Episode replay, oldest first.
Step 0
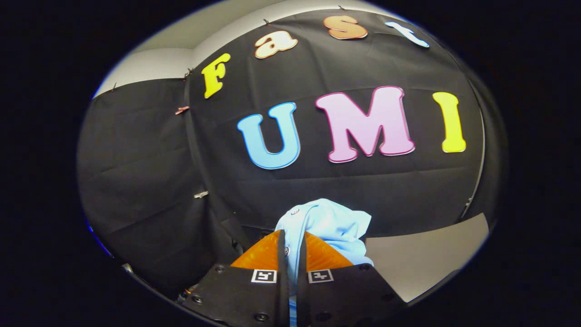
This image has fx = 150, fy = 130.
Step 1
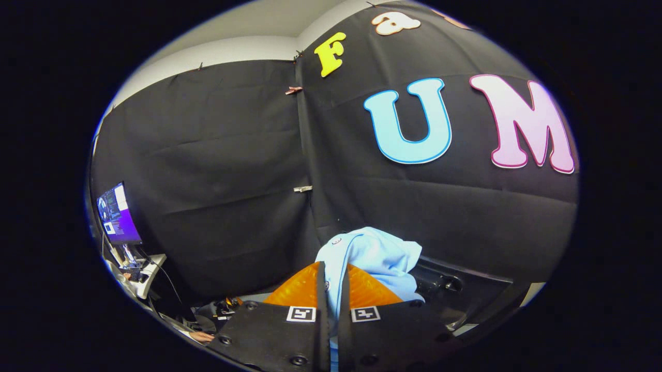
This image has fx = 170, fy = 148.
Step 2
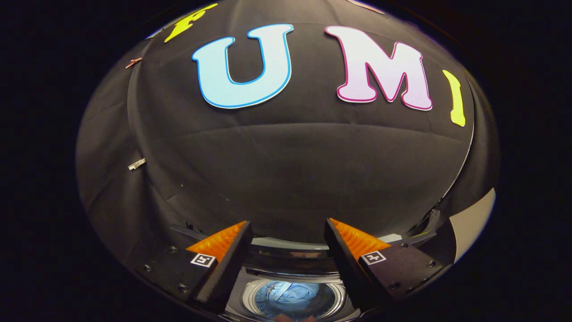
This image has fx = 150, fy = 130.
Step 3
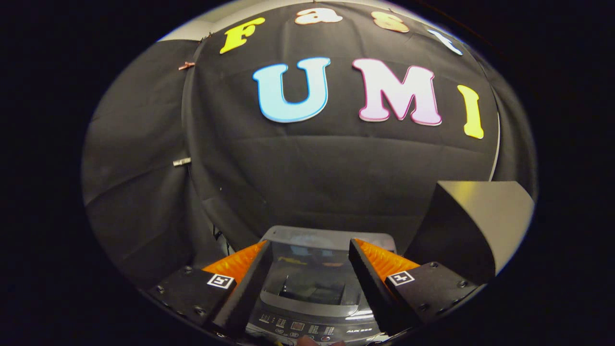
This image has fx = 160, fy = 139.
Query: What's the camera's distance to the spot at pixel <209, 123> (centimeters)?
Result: 63.9 cm
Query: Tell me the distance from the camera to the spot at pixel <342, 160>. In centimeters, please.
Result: 60.3 cm
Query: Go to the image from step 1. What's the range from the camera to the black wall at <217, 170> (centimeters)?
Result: 68.6 cm
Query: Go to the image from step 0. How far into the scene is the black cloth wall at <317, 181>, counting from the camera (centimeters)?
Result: 65.7 cm
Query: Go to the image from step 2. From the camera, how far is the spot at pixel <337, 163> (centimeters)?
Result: 44.5 cm
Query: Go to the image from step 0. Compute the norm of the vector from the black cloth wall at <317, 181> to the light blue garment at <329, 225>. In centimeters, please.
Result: 51.6 cm
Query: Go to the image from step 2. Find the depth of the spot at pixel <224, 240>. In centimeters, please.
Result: 10.2 cm
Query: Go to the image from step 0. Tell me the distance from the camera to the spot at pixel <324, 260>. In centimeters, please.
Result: 8.3 cm
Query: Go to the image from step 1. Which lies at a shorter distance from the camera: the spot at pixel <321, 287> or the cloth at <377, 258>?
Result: the spot at pixel <321, 287>
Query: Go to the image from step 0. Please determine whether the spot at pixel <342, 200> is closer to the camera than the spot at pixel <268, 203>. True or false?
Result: true
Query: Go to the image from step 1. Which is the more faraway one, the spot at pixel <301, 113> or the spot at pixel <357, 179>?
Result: the spot at pixel <301, 113>
